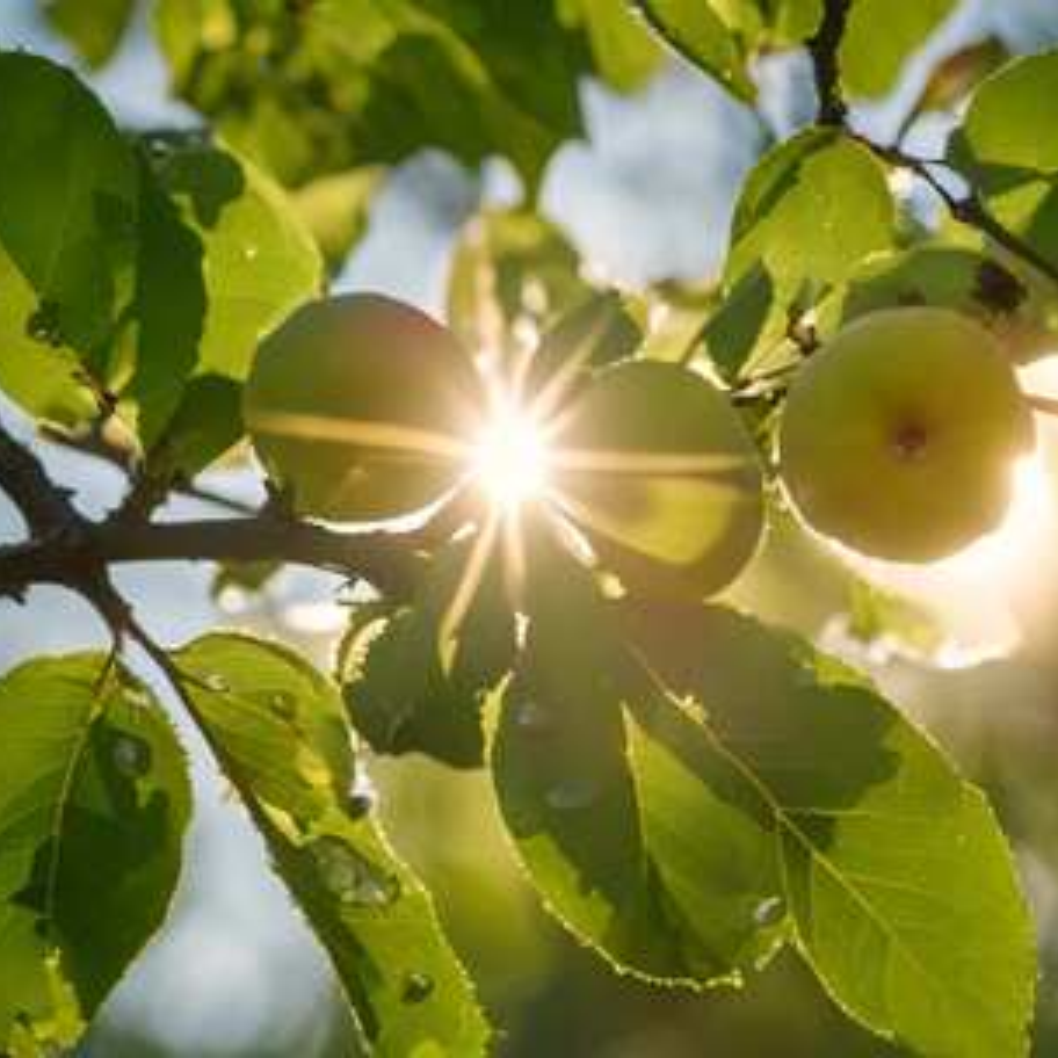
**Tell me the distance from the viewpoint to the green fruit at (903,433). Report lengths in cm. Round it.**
Approximately 55 cm.

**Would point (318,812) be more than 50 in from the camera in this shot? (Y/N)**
N.

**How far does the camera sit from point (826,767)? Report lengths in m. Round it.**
Approximately 0.57 m.

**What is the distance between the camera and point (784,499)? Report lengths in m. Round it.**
Approximately 0.59 m.

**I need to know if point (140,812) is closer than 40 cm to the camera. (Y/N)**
N.

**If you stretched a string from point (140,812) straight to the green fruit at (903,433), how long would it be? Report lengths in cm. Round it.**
Approximately 15 cm.

